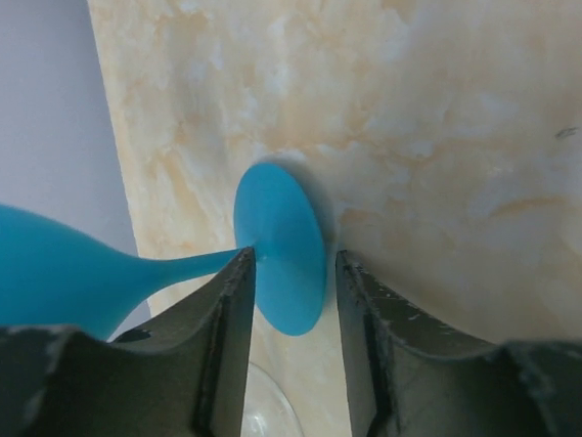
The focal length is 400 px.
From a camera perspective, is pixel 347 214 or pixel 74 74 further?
pixel 74 74

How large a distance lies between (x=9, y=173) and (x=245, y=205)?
0.257 metres

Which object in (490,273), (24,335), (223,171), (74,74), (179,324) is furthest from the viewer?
(74,74)

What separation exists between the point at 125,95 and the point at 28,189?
0.451ft

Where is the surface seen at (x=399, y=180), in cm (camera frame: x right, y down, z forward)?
(3.4, -1.2, 12.5)

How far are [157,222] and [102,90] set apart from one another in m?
0.161

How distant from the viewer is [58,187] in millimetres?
350

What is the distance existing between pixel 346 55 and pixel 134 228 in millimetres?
254

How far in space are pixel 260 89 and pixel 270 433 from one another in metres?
0.192

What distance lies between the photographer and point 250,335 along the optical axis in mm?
131

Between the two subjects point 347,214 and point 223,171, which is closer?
point 347,214

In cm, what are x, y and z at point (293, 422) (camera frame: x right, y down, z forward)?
(0.1, 10.7, 21.2)

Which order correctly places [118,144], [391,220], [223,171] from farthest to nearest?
1. [118,144]
2. [223,171]
3. [391,220]

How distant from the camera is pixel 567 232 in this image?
9.3 centimetres

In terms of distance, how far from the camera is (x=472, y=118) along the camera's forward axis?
10.3cm

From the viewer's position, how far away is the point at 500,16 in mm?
92

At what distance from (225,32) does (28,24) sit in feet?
0.814

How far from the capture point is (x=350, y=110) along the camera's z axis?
13.3 cm

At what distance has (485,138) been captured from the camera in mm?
102

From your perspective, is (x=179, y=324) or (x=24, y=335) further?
(x=179, y=324)

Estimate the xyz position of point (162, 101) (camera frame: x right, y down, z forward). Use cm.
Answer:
(-7.6, -6.9, 23.5)

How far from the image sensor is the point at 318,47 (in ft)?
0.446

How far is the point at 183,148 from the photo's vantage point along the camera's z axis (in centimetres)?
22.9
